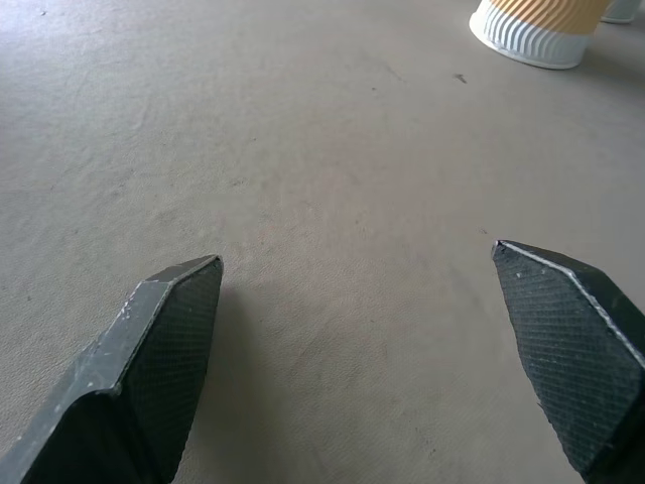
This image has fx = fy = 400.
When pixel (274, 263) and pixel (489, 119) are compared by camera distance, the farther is pixel (489, 119).
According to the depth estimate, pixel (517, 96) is 21 centimetres from the camera.
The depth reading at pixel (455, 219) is 14 centimetres.
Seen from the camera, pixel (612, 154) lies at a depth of 19 centimetres.
